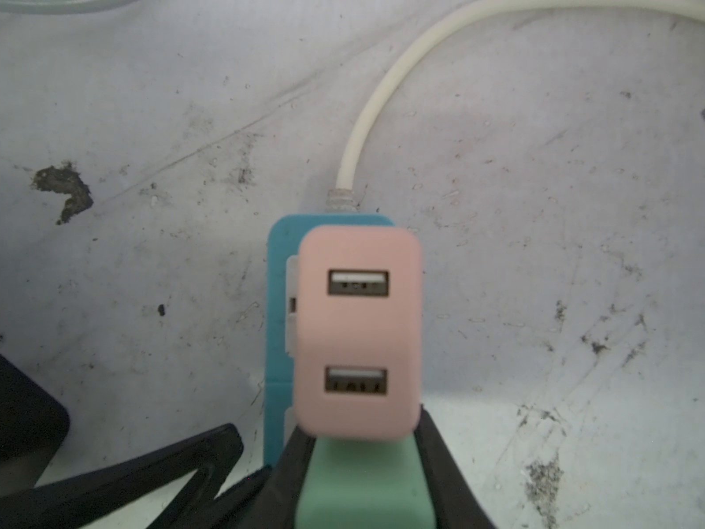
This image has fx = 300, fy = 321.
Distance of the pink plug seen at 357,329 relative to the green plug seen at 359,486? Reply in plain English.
They're about 0.029m apart.
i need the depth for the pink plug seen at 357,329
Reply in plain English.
Approximately 0.060m.
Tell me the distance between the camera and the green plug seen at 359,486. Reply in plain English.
I'd say 0.061m.
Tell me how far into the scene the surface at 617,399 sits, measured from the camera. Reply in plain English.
The surface at 617,399 sits about 0.126m away.
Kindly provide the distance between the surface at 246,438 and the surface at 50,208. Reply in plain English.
Straight line: 0.140m.
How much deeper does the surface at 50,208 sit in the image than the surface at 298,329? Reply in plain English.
Depth difference is 0.087m.
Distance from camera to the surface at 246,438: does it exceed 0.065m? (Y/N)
Y.
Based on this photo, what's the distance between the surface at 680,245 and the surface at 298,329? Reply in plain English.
I get 0.170m.
